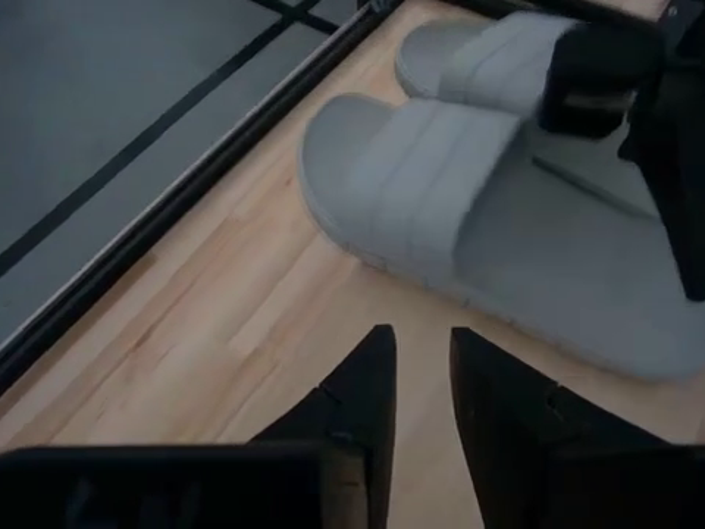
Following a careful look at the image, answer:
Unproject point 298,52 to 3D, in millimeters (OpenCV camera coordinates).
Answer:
(-224, -901, 2034)

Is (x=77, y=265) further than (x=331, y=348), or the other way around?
(x=77, y=265)

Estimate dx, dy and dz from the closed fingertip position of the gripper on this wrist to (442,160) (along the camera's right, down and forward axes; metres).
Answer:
(0.032, -0.075, 0.140)

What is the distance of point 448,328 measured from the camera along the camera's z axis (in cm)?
26.4

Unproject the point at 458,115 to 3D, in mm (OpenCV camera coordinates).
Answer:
(60, -84, 266)

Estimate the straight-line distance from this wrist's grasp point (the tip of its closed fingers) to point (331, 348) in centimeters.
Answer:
16.1

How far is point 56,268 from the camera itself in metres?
1.614

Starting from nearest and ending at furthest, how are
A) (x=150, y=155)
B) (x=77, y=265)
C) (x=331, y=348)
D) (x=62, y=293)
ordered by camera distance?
1. (x=331, y=348)
2. (x=62, y=293)
3. (x=77, y=265)
4. (x=150, y=155)

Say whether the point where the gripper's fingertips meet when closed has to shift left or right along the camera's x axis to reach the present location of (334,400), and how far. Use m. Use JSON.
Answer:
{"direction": "left", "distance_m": 0.019}

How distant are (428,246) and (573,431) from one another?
18.2 centimetres

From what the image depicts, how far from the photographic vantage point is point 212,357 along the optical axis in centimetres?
42.1

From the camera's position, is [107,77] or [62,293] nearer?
[62,293]

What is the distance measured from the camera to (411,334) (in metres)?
0.264

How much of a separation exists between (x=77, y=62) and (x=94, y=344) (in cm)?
215.7

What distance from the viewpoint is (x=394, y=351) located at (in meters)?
0.091

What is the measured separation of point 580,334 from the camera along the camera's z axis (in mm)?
241

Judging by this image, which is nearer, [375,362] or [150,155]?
[375,362]

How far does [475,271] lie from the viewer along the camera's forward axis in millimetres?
250

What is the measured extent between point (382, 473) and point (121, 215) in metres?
1.824

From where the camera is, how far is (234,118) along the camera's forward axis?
187.0cm

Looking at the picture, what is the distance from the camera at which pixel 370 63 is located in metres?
0.590

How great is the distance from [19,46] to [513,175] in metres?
2.649

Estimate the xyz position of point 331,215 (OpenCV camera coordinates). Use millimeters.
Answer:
(-12, -28, 276)

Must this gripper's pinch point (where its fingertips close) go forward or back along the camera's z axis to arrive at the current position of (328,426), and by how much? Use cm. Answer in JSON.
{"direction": "back", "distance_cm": 4.6}

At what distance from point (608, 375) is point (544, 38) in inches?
8.08

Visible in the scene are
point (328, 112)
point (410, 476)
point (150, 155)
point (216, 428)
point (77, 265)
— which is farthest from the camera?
point (150, 155)

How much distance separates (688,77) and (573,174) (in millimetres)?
89
